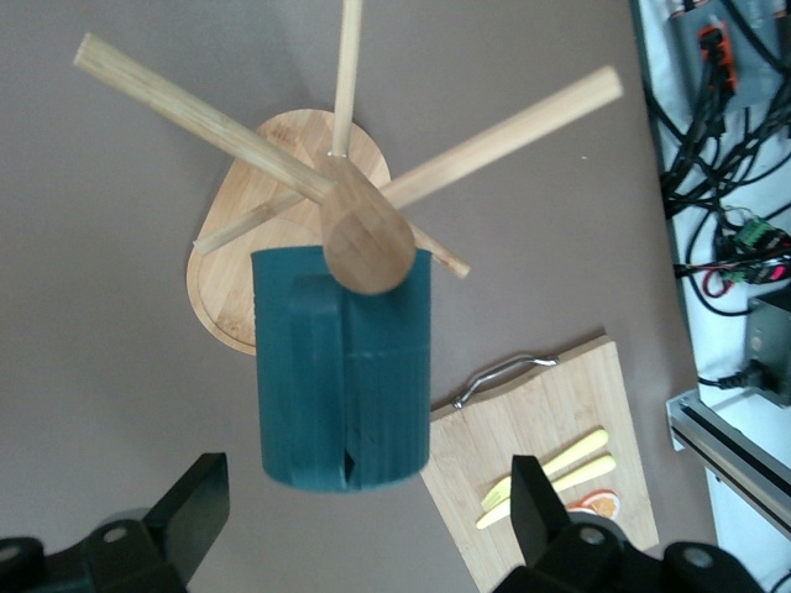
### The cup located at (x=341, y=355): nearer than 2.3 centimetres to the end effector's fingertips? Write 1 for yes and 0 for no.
0

